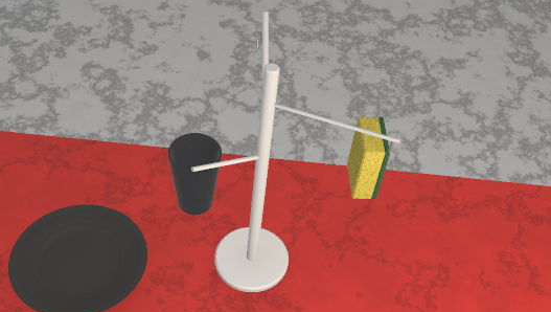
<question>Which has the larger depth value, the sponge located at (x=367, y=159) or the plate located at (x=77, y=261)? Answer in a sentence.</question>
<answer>The plate is deeper.</answer>
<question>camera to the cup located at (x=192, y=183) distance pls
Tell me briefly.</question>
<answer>Close to 0.98 meters.</answer>
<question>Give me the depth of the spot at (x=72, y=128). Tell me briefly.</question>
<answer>Approximately 2.23 meters.</answer>
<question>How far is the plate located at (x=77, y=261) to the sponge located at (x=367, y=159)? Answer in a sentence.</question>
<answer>It's about 0.56 meters.</answer>
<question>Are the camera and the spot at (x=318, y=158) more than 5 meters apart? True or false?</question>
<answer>false</answer>
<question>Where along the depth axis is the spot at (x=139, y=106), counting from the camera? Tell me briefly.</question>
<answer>Somewhere near 2.31 meters.</answer>
